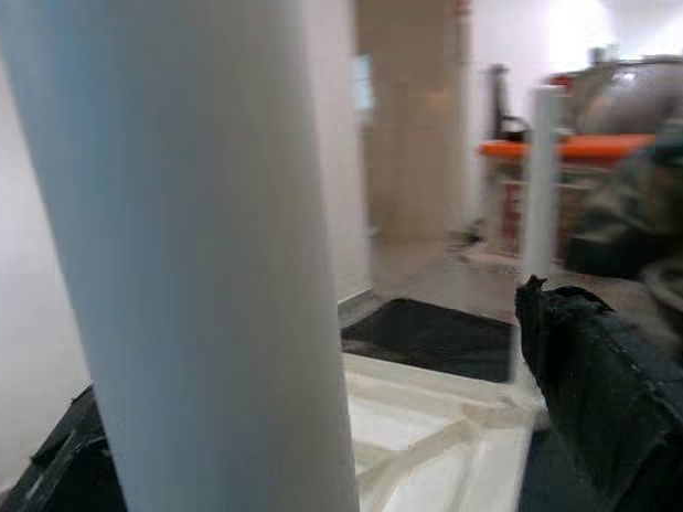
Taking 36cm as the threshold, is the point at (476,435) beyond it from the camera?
yes
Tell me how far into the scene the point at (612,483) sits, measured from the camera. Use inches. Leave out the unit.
2.7
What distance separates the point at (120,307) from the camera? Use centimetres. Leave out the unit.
6.4
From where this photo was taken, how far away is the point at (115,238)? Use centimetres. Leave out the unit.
6.1
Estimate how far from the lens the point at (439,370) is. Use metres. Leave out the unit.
0.768
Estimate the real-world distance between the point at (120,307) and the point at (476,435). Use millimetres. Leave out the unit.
605
